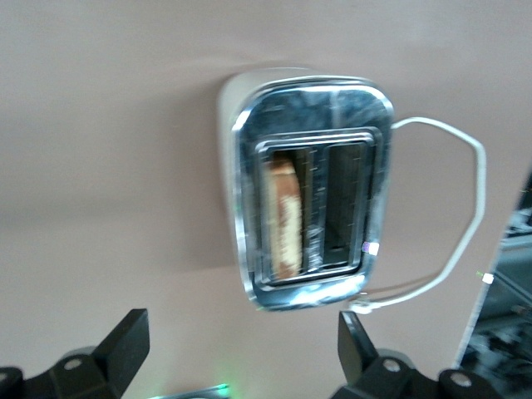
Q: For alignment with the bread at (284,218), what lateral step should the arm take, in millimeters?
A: Right by 25 millimeters
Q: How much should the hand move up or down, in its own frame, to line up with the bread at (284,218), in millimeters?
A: Up by 34 millimeters
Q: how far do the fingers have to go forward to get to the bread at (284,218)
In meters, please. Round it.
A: Approximately 0.10 meters
